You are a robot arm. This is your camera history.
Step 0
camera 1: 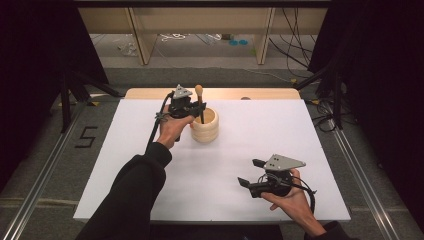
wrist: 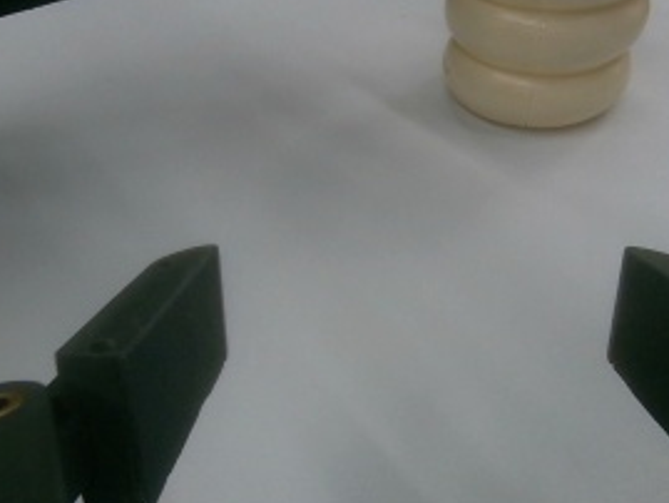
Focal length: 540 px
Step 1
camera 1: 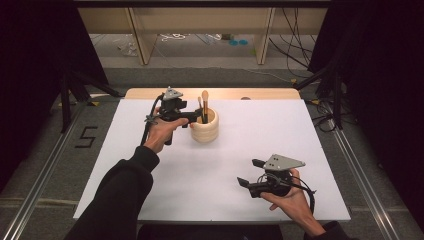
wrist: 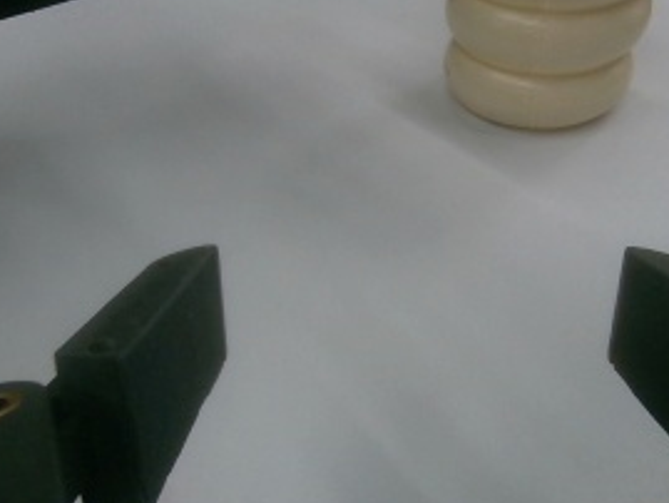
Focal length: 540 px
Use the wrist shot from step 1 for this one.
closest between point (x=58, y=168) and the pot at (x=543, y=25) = the pot at (x=543, y=25)
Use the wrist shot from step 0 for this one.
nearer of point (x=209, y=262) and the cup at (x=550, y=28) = point (x=209, y=262)
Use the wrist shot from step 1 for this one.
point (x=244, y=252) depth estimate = 247 mm
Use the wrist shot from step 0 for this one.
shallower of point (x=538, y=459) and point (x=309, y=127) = point (x=538, y=459)
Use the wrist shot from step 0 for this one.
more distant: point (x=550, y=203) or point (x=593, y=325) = point (x=550, y=203)
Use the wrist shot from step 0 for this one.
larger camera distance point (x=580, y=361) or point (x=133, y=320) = point (x=580, y=361)
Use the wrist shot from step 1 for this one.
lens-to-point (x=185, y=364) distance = 83 mm
